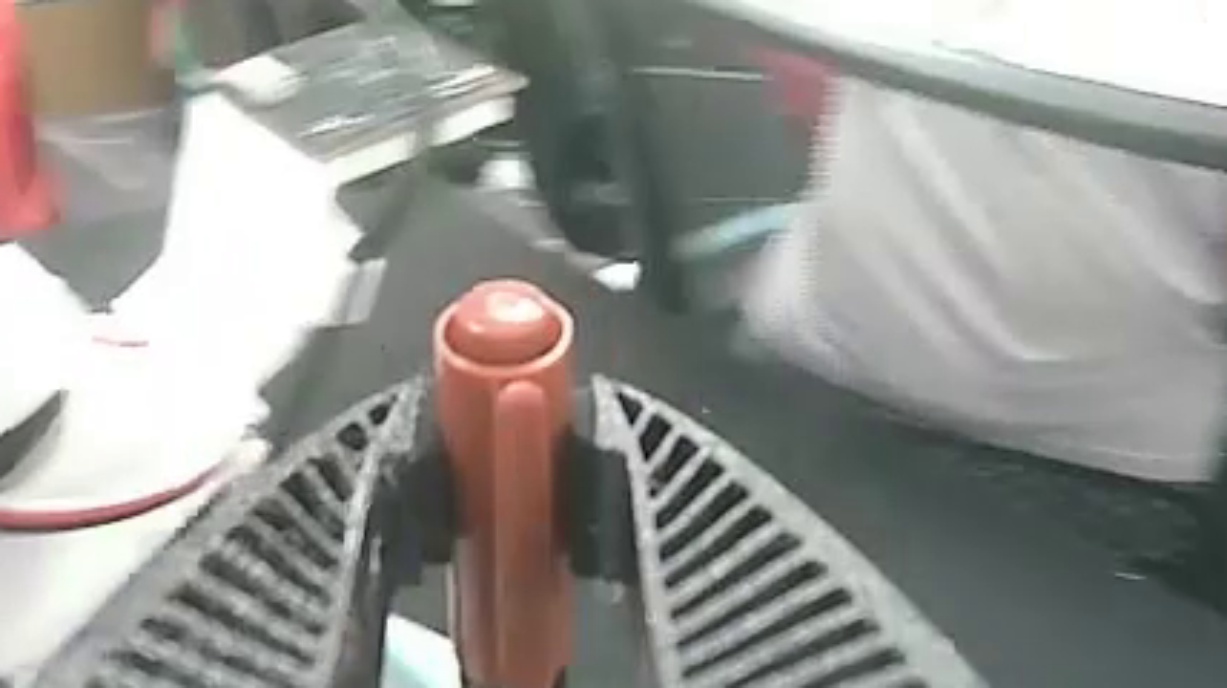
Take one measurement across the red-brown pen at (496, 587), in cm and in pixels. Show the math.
True size ≈ 1.2 cm
Endpoints: (451, 587), (569, 587)
Apparent size = 569 - 451 = 118 px
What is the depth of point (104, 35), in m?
2.195
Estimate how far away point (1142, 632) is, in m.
0.472
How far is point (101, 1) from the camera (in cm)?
217.7
